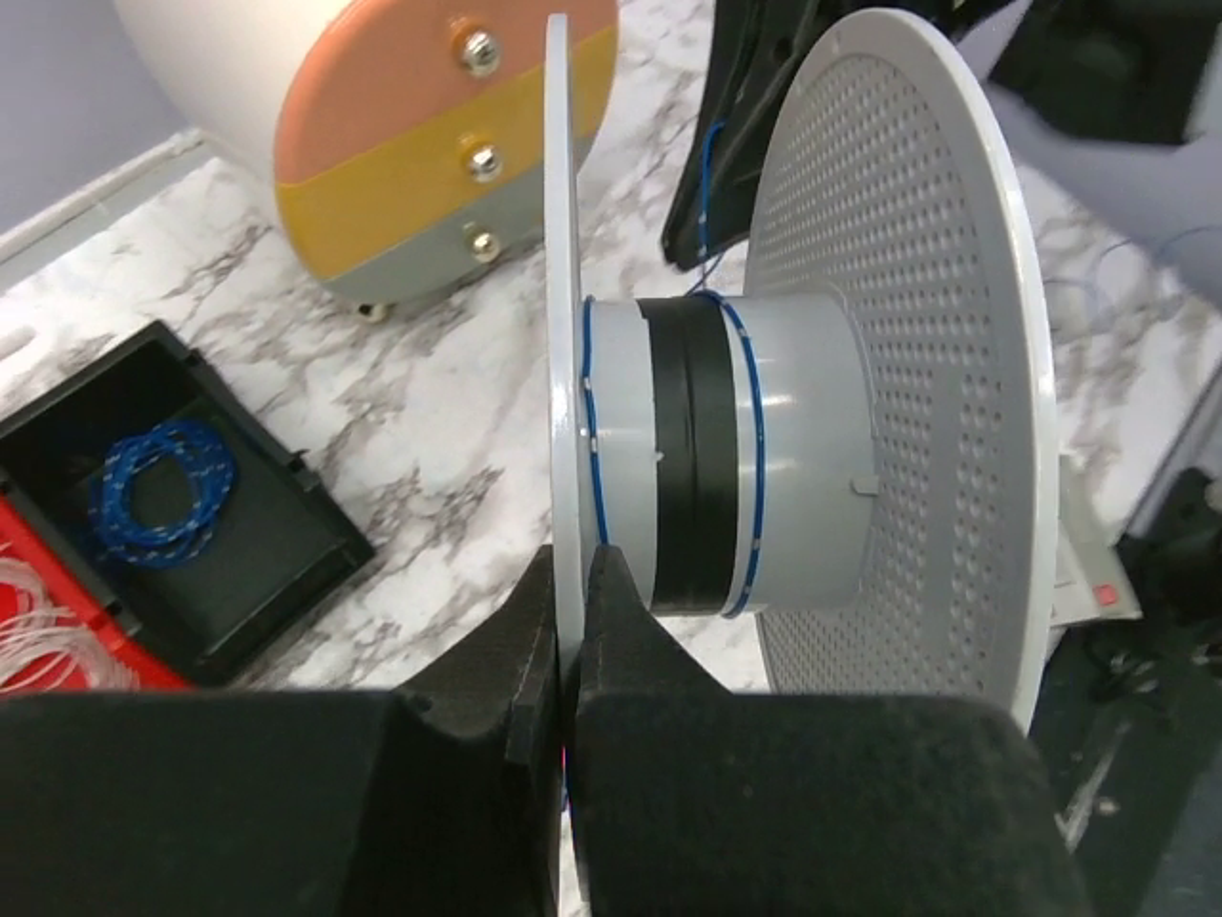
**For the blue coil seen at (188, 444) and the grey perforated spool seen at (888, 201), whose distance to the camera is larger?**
The blue coil

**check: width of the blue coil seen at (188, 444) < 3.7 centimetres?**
Nope

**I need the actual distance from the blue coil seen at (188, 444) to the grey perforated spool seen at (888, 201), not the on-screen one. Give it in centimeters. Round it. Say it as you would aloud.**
Forty-seven centimetres

